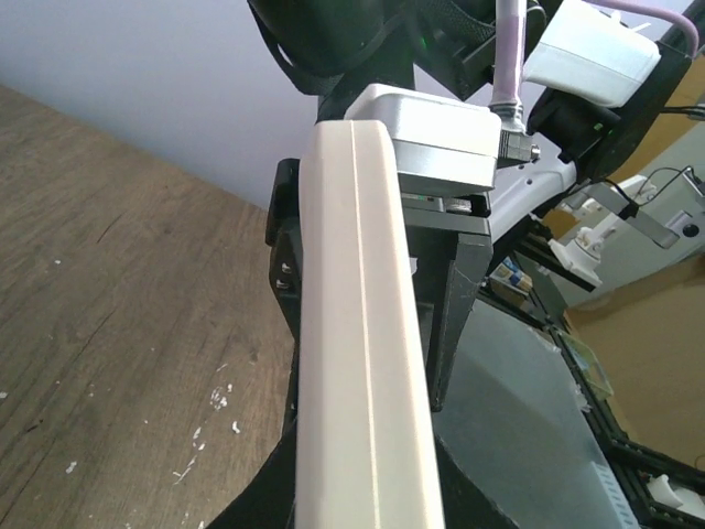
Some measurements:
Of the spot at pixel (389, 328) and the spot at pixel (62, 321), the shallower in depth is the spot at pixel (389, 328).
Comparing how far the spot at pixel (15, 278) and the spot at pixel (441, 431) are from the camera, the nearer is the spot at pixel (441, 431).
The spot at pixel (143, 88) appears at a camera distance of 66.5 centimeters.
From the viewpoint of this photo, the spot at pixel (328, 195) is 7.9 centimeters away.
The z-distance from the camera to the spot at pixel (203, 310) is 49.1 centimeters.
